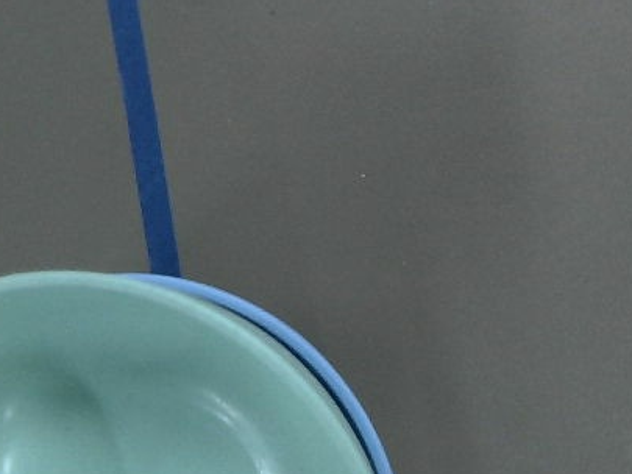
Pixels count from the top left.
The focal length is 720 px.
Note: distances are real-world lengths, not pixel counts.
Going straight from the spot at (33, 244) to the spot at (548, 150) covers 170 mm.
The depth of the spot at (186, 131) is 234 mm.
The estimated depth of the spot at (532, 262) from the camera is 224 mm.
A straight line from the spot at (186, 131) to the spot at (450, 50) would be 89 mm long.
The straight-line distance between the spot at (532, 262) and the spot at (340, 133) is 73 mm.
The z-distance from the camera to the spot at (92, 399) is 200 mm.
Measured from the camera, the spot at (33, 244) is 241 mm away.
